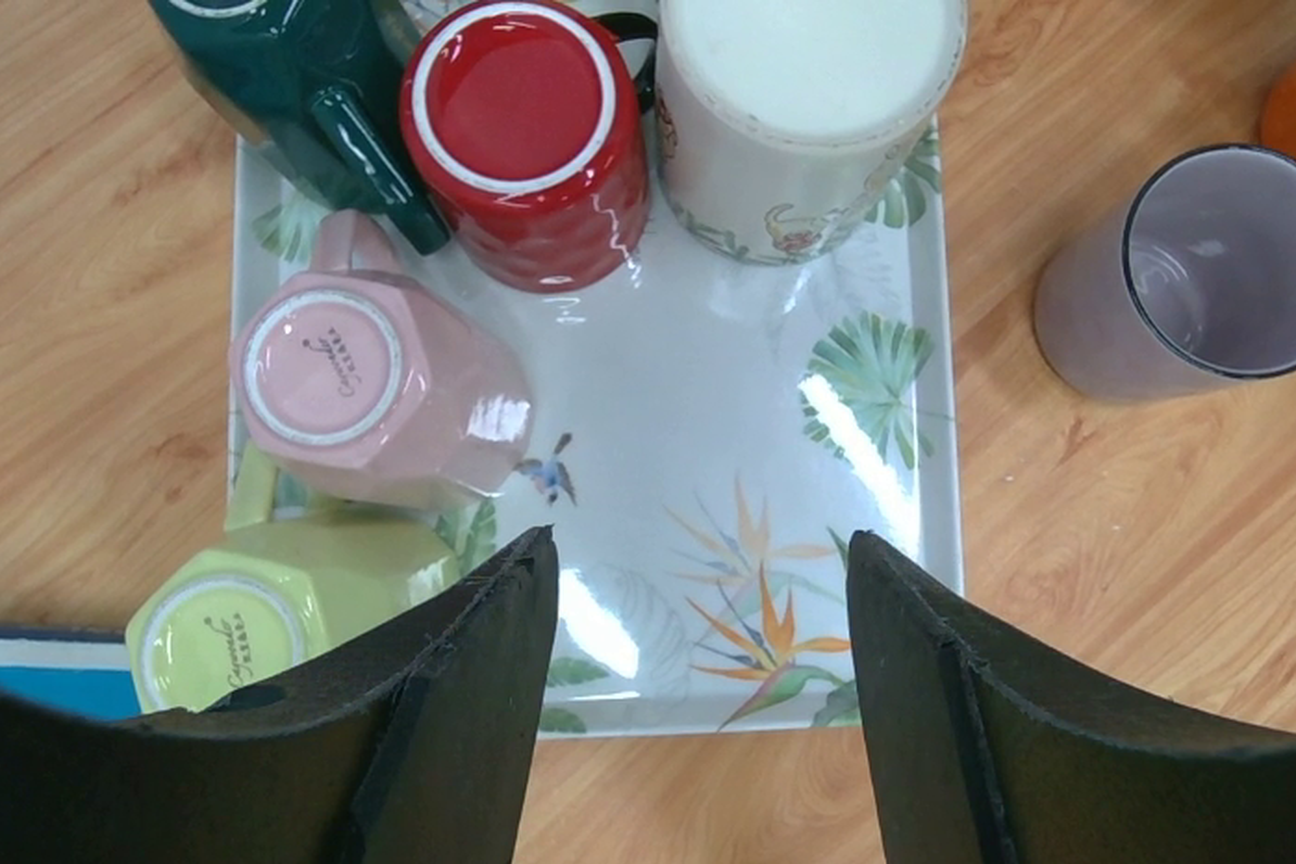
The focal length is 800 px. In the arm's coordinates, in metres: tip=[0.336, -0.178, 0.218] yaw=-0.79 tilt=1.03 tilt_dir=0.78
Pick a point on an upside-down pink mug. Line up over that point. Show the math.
Upside-down pink mug: at (371, 382)
Spot straight below the gripper: (697, 557)
Gap right in the image ~ -0.099 m
Gap up in the image ~ 0.049 m
Image right, in the arm's axes = (cos(yaw), sin(yaw)) = (cos(-0.79), sin(-0.79)) = (0.704, -0.710)
Image up, in the arm's axes = (-sin(yaw), cos(yaw)) = (0.710, 0.704)
Move = gap right * image right + gap up * image up = -0.099 * (0.704, -0.710) + 0.049 * (0.710, 0.704) = (-0.035, 0.105) m
Goal = tip + move = (0.336, -0.178) + (-0.035, 0.105) = (0.301, -0.073) m
Length of the move = sqrt((-0.035)**2 + 0.105**2) = 0.111 m
Already lined up (within 0.02 m)? 0.111 >= 0.02, so no
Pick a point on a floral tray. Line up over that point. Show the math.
Floral tray: at (742, 445)
Spot straight below the gripper: (697, 557)
Gap right in the image ~ 0.019 m
Gap up in the image ~ 0.049 m
Image right, in the arm's axes = (cos(yaw), sin(yaw)) = (cos(-0.79), sin(-0.79)) = (0.704, -0.710)
Image up, in the arm's axes = (-sin(yaw), cos(yaw)) = (0.710, 0.704)
Move = gap right * image right + gap up * image up = 0.019 * (0.704, -0.710) + 0.049 * (0.710, 0.704) = (0.048, 0.021) m
Goal = tip + move = (0.336, -0.178) + (0.048, 0.021) = (0.384, -0.157) m
Length of the move = sqrt(0.048**2 + 0.021**2) = 0.052 m
Already lined up (within 0.02 m)? 0.052 >= 0.02, so no
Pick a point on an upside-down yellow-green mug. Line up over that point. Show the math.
Upside-down yellow-green mug: at (251, 622)
Spot straight below the gripper: (697, 557)
Gap right in the image ~ -0.131 m
Gap up in the image ~ -0.022 m
Image right, in the arm's axes = (cos(yaw), sin(yaw)) = (cos(-0.79), sin(-0.79)) = (0.704, -0.710)
Image up, in the arm's axes = (-sin(yaw), cos(yaw)) = (0.710, 0.704)
Move = gap right * image right + gap up * image up = -0.131 * (0.704, -0.710) + (-0.022) * (0.710, 0.704) = (-0.108, 0.078) m
Goal = tip + move = (0.336, -0.178) + (-0.108, 0.078) = (0.228, -0.100) m
Length of the move = sqrt((-0.108)**2 + 0.078**2) = 0.133 m
Already lined up (within 0.02 m)? 0.133 >= 0.02, so no
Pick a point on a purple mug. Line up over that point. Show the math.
Purple mug: at (1194, 277)
Spot straight below the gripper: (697, 557)
Gap right in the image ~ 0.225 m
Gap up in the image ~ 0.128 m
Image right, in the arm's axes = (cos(yaw), sin(yaw)) = (cos(-0.79), sin(-0.79)) = (0.704, -0.710)
Image up, in the arm's axes = (-sin(yaw), cos(yaw)) = (0.710, 0.704)
Move = gap right * image right + gap up * image up = 0.225 * (0.704, -0.710) + 0.128 * (0.710, 0.704) = (0.249, -0.070) m
Goal = tip + move = (0.336, -0.178) + (0.249, -0.070) = (0.585, -0.248) m
Length of the move = sqrt(0.249**2 + (-0.070)**2) = 0.259 m
Already lined up (within 0.02 m)? 0.259 >= 0.02, so no
